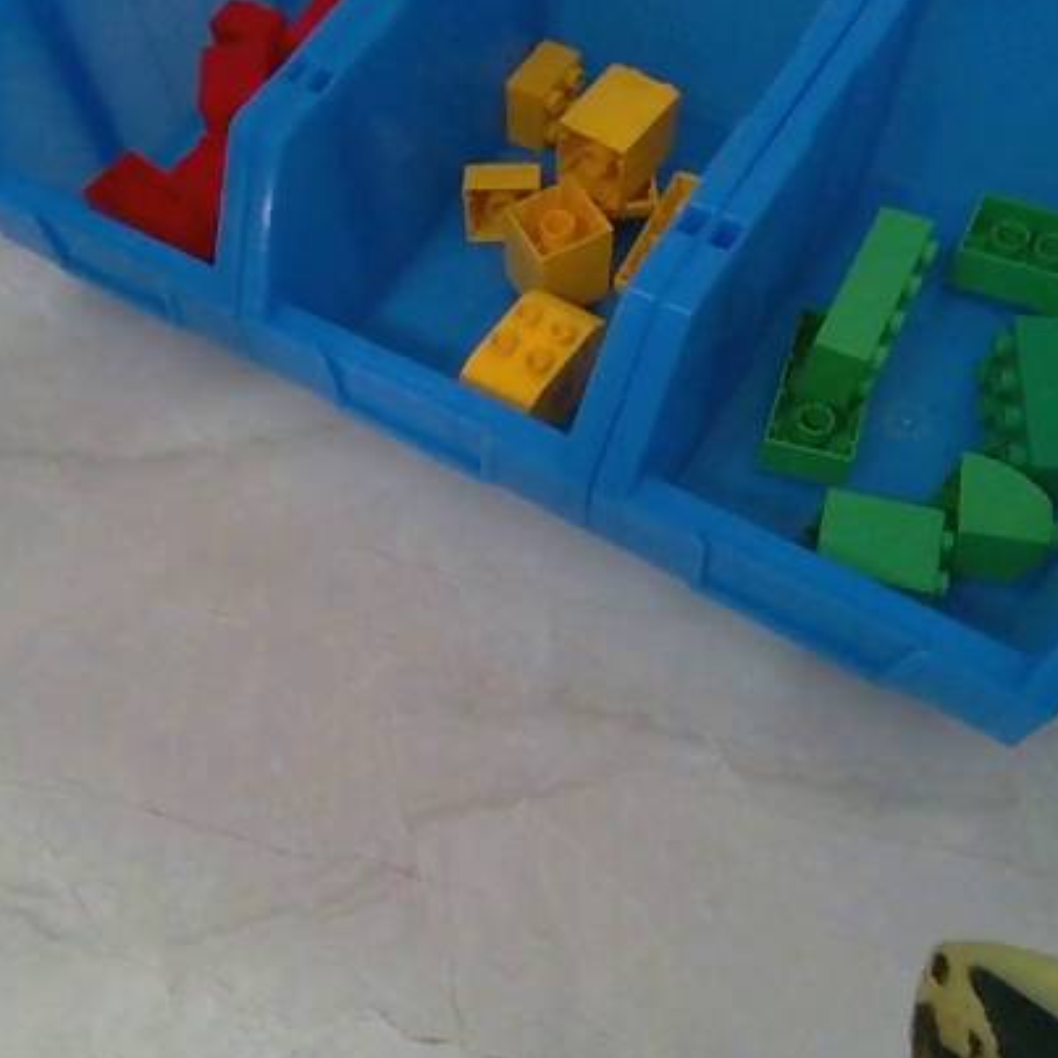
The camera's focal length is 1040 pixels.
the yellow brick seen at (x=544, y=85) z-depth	44.9 centimetres
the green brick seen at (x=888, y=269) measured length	7.1 centimetres
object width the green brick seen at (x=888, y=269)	2.4 centimetres
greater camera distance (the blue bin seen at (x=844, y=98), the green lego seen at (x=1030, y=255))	the green lego
